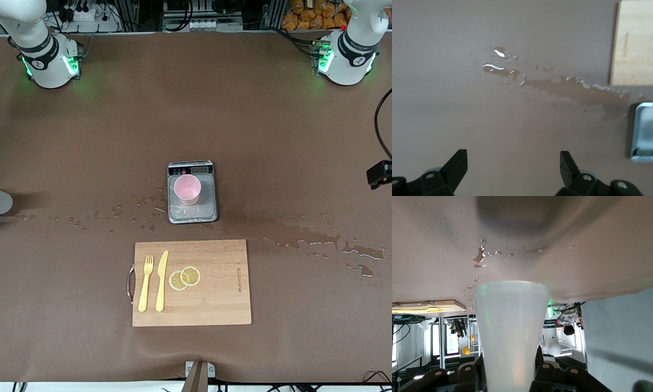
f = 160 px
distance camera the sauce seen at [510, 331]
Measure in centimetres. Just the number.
11.5
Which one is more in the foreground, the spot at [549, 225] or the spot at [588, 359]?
spot at [549, 225]
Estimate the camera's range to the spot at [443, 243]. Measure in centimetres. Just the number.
14.9
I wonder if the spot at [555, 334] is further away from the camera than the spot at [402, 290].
Yes.
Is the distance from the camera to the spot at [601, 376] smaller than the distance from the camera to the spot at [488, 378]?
No.
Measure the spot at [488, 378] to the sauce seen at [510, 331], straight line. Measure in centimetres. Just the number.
4.3
